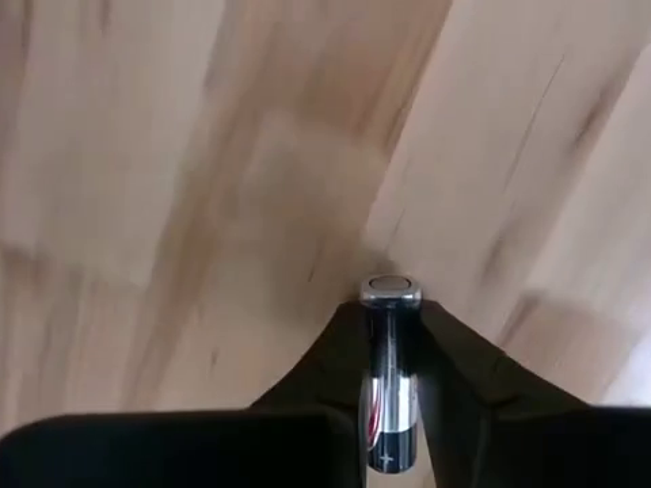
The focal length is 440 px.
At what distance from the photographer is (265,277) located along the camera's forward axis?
0.108 meters

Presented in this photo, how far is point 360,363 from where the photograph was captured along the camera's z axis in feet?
0.240

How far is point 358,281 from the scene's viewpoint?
108mm

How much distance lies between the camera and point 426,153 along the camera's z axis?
0.328 ft

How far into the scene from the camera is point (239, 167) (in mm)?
101

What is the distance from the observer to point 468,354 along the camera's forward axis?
0.074 m

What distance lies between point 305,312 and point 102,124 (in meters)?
0.063

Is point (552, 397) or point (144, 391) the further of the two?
point (144, 391)

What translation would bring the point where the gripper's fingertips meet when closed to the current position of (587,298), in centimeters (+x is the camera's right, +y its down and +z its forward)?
(5.0, -0.4, 0.1)

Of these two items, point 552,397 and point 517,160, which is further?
point 517,160

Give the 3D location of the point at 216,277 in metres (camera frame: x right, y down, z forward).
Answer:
(-0.026, 0.008, 0.108)

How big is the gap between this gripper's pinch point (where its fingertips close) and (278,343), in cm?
3.1

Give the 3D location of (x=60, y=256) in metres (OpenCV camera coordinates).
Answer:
(-0.062, 0.003, 0.107)

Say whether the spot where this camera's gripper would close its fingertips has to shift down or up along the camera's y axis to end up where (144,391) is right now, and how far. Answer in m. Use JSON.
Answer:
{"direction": "down", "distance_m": 0.020}

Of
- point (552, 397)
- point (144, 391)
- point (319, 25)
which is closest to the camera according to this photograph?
point (552, 397)

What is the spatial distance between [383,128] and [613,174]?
0.187 feet

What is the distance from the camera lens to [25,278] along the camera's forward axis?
0.356 ft

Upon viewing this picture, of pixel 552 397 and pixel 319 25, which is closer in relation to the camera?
pixel 552 397

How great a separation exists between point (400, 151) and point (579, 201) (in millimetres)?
46

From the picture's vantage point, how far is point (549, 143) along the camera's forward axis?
0.099m

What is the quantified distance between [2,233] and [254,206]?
2.29 inches

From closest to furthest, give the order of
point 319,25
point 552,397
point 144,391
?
1. point 552,397
2. point 319,25
3. point 144,391

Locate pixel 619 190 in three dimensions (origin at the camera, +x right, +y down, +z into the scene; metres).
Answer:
(0.071, -0.013, 0.102)

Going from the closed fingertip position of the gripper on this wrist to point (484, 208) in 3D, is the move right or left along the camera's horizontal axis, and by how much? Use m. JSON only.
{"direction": "right", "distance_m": 0.020}

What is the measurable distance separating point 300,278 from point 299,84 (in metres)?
0.045

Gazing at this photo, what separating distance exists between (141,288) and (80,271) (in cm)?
1.4

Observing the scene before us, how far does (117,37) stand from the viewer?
9.4 centimetres
